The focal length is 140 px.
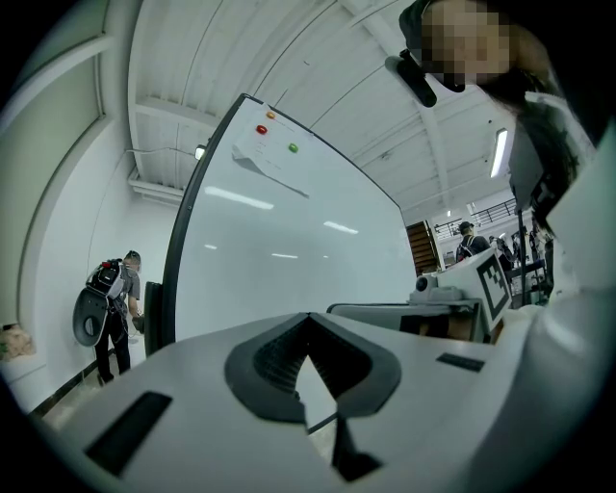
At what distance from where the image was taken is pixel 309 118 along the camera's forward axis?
1.381 meters

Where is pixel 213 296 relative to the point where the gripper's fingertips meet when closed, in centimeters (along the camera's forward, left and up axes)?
(5.9, 13.4, -1.4)

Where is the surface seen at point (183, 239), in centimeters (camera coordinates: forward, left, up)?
(15.9, 16.5, 0.9)

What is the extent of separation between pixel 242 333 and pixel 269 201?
242 mm

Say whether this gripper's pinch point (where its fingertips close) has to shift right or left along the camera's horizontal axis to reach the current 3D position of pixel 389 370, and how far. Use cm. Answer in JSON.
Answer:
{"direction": "right", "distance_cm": 2.6}

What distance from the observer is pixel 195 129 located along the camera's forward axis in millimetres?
1034

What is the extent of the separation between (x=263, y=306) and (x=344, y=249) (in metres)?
0.247

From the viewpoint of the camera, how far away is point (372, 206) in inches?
22.79

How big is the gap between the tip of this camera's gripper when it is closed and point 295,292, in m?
0.149

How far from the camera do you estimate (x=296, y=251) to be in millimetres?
280

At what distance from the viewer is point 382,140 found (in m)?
1.565

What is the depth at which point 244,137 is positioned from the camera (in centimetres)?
26.5

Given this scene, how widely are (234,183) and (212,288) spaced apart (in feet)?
0.583

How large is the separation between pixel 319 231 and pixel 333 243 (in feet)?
0.166

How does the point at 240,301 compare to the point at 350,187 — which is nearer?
the point at 240,301

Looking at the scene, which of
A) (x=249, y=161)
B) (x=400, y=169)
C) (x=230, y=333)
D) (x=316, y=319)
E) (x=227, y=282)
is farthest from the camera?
(x=400, y=169)

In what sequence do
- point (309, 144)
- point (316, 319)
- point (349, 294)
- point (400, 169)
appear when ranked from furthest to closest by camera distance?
1. point (400, 169)
2. point (309, 144)
3. point (349, 294)
4. point (316, 319)

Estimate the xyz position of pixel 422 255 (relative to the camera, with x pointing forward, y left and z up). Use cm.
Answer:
(374.5, -347.4, -29.8)

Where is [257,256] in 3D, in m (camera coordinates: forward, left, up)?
(0.227, 0.081, -0.017)

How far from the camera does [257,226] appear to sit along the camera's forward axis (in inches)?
9.48

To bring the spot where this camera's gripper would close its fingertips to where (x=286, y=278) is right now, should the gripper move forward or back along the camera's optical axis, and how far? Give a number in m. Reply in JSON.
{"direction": "forward", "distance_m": 0.139}

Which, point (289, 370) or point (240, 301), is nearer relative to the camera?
point (289, 370)

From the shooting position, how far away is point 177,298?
0.139m

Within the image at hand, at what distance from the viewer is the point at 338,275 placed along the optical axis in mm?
334

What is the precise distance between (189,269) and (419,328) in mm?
258

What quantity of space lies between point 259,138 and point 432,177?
3103mm

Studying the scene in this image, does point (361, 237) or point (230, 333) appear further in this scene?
point (361, 237)
